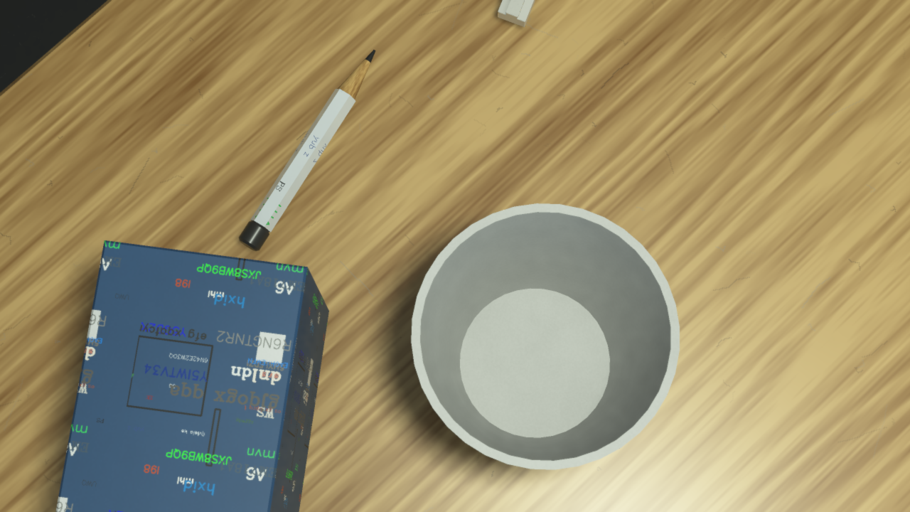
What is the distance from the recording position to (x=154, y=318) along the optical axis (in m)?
0.526

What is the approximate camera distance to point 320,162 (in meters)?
0.632

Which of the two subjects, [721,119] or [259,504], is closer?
[259,504]

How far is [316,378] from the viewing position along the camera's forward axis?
1.980 feet

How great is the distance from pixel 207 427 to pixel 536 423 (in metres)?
0.143

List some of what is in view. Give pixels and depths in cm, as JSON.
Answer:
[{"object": "pencil", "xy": [303, 159], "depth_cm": 62.3}]

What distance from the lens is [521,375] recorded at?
61.2 cm

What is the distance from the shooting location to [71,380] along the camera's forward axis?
616mm

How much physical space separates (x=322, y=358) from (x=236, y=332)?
9.6cm

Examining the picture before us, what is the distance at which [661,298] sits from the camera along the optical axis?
0.545 metres

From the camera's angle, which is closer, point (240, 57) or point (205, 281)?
point (205, 281)

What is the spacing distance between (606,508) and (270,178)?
183mm

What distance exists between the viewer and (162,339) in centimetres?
52.4

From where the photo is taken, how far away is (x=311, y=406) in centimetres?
60.1

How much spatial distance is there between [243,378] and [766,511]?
8.36 inches

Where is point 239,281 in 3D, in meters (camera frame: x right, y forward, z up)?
(-0.071, 0.528, -0.008)

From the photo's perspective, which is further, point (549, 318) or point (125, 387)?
point (549, 318)

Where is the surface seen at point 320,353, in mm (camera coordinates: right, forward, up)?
(-51, 607, -37)
